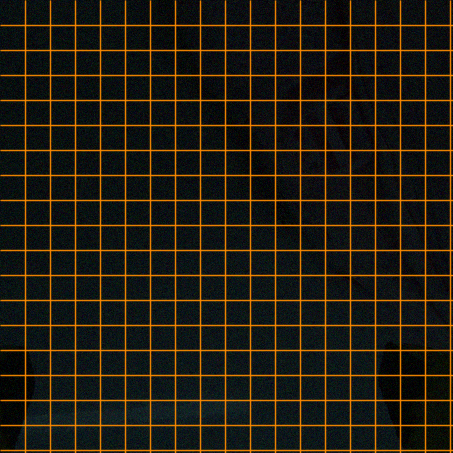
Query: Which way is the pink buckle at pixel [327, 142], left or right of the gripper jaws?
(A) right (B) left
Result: (A)
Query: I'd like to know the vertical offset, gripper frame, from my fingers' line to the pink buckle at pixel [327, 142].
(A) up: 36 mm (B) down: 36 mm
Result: (A)
